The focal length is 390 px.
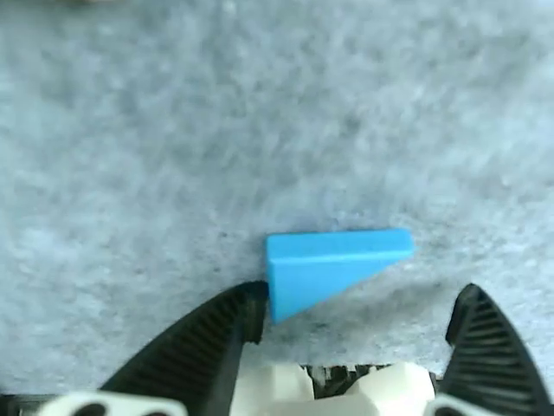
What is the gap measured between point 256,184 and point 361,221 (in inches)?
1.11

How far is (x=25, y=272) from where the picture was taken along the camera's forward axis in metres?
0.098

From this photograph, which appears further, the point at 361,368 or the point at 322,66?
the point at 361,368

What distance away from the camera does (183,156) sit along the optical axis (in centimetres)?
7.5

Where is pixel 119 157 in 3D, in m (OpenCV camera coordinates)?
(-0.032, -0.010, 0.074)

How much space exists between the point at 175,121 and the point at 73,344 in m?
0.096

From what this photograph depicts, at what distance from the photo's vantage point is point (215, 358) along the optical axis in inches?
3.42

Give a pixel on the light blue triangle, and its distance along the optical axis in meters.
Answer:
(338, 259), 0.089 meters

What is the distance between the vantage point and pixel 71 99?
0.065m

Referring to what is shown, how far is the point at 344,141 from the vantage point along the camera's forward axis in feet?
0.251

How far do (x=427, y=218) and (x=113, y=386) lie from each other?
0.077m

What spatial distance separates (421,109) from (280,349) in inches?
4.00

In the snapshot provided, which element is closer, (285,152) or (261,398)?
(285,152)

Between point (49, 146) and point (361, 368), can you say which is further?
point (361, 368)

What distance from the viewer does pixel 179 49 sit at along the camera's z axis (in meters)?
0.061

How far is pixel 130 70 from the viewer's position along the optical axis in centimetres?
6.3

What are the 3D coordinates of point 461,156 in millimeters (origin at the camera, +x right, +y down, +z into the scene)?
(37, -11, 82)

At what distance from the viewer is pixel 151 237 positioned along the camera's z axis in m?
0.092
